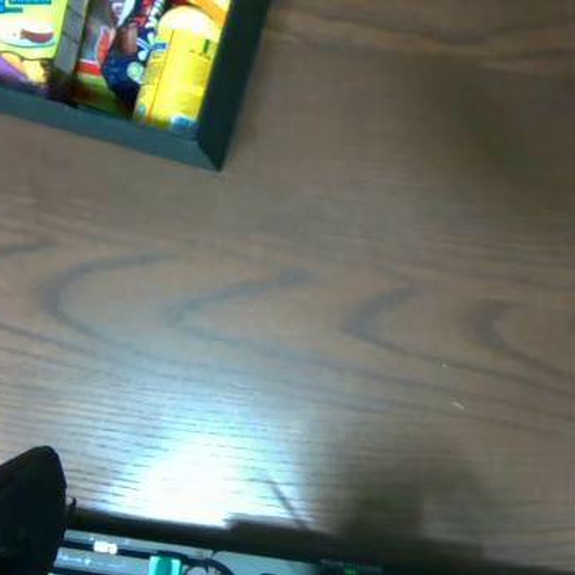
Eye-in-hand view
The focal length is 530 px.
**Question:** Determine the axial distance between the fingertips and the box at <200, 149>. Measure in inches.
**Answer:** 11.3 in

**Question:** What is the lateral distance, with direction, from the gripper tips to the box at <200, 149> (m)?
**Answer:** 0.077 m left

